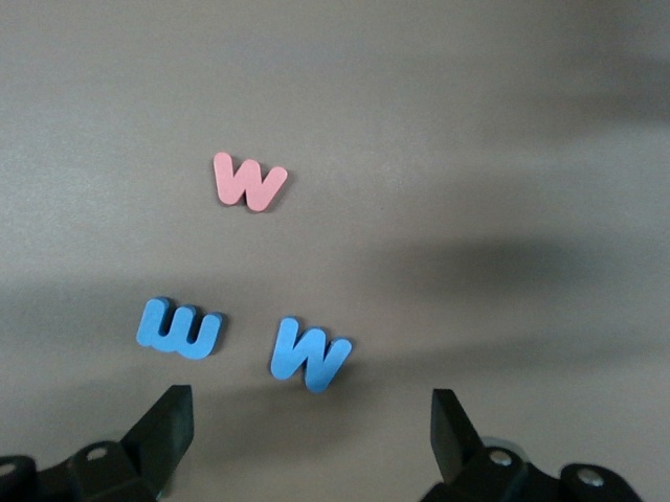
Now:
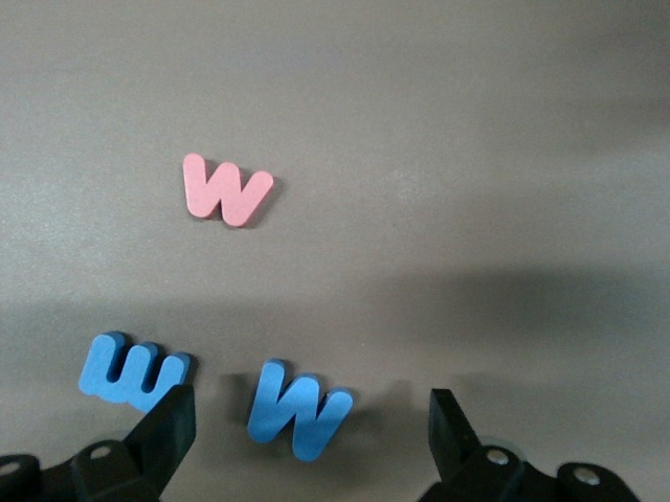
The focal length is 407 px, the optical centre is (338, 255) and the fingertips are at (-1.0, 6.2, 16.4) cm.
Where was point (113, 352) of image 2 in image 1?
[163, 313]
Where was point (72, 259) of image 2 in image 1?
[123, 239]
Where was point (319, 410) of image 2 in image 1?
[325, 354]
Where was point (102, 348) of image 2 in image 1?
[153, 310]
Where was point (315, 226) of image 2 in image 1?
[320, 210]
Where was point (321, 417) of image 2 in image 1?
[327, 359]
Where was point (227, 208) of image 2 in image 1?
[251, 197]
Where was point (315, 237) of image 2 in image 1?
[320, 219]
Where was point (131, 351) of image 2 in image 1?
[177, 312]
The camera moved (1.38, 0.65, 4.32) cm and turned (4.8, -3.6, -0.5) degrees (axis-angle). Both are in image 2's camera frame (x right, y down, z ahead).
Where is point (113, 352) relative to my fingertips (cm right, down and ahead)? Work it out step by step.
In image 1: (163, 313)
Lens distortion: small
Without the rotation = (163, 313) rotated by (-4.8, 3.6, 0.5) degrees = (190, 345)
Parallax in x = 190 - 113 = 77 px
Pixels from centre = 190 - 338 = -148 px
Depth = (focal length * move right - pixels from centre * move ahead) / parallax = (407 * 1.38 - (-148) * 4.32) / 77 = (561.66 - (-639.36)) / 77 = 1201.02 / 77 = 15.6 cm
Right of the camera = (x - centre x) * depth / focal length = (113 - 338) * 15.6 / 407 = -8.6 cm
Down from the camera = (y - centre y) * depth / focal length = (352 - 255) * 15.6 / 407 = 3.7 cm
From the fingertips = (right, down, depth) - fingertips = (-8.6, 3.7, 15.6) - (-1.0, 6.2, 16.4) = (-7.6, -2.5, -0.8) cm
Between the fingers? no
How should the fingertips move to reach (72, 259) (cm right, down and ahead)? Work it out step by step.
In image 1: (123, 239)
Lens distortion: small
Without the rotation = (123, 239) rotated by (-4.8, 3.6, 0.5) degrees = (155, 271)
Parallax in x = 155 - 72 = 83 px
Pixels from centre = 155 - 338 = -183 px
Depth = (focal length * move right - pixels from centre * move ahead) / parallax = (407 * 1.38 - (-183) * 4.32) / 83 = (561.66 - (-790.56)) / 83 = 1352.22 / 83 = 16.3 cm
Right of the camera = (x - centre x) * depth / focal length = (72 - 338) * 16.3 / 407 = -10.7 cm
Down from the camera = (y - centre y) * depth / focal length = (259 - 255) * 16.3 / 407 = 0.2 cm
From the fingertips = (right, down, depth) - fingertips = (-10.7, 0.2, 16.3) - (-1.0, 6.2, 16.4) = (-9.7, -6.0, -0.1) cm
Between the fingers? no
